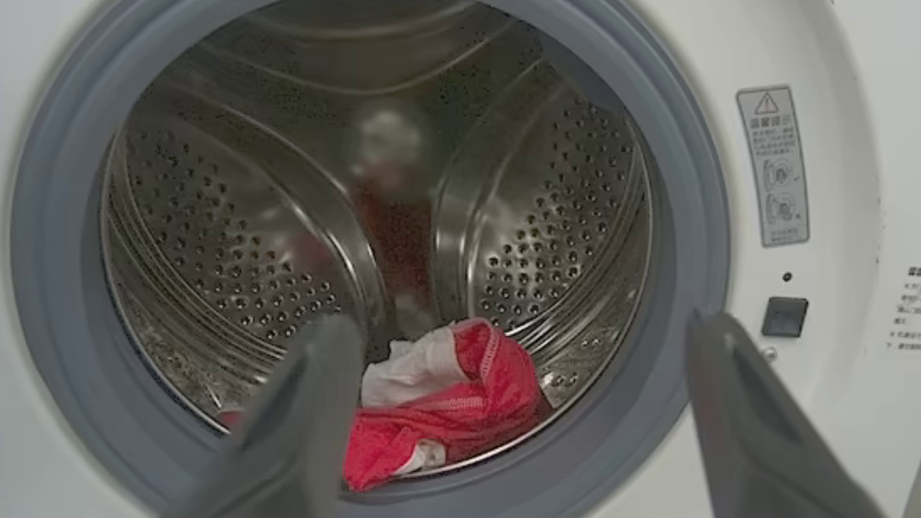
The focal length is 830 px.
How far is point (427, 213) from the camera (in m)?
0.779
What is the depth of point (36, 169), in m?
0.379
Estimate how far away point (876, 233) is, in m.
0.421
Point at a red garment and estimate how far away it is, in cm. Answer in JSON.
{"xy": [476, 414], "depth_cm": 54.1}
